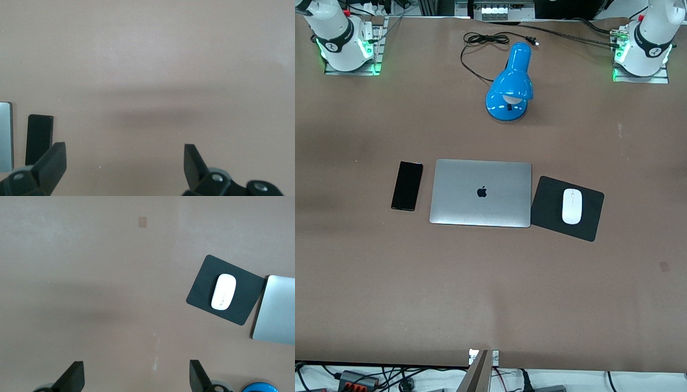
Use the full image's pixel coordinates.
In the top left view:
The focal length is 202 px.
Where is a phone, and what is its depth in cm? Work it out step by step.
Location: (39, 139)
Opposite edges: (26, 139), (51, 141)
Span in pixels = √((51 − 26)² + (141 − 139)²) = 25 px
Physical span ≈ 7.6 cm
Depth = focal length × physical span ÷ span in pixels = 202 × 7.6 ÷ 25 = 61.4 cm
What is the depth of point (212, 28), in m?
0.57
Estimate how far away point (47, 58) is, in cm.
58.4
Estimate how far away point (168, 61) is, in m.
0.58
